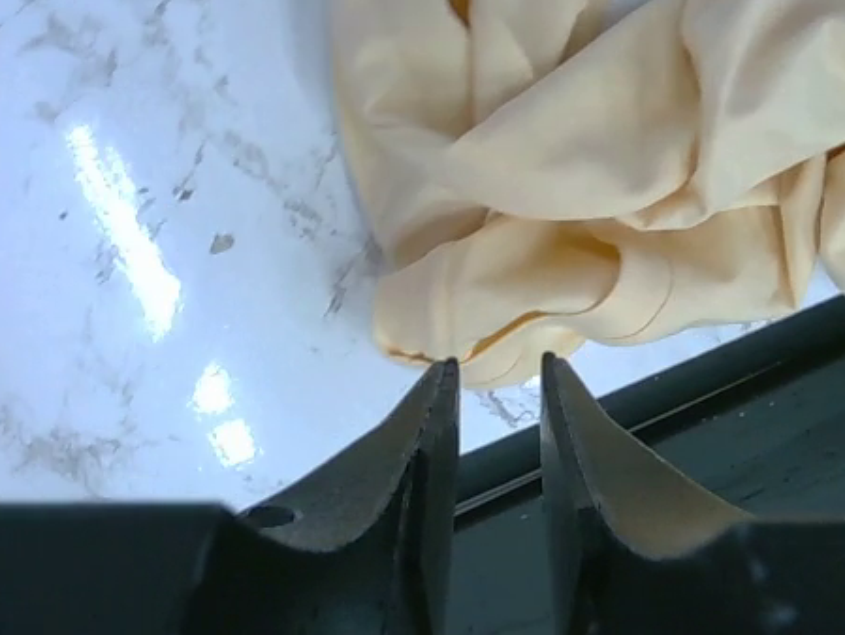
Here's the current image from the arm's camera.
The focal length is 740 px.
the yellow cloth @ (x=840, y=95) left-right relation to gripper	right
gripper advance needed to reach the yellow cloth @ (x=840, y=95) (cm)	17.2
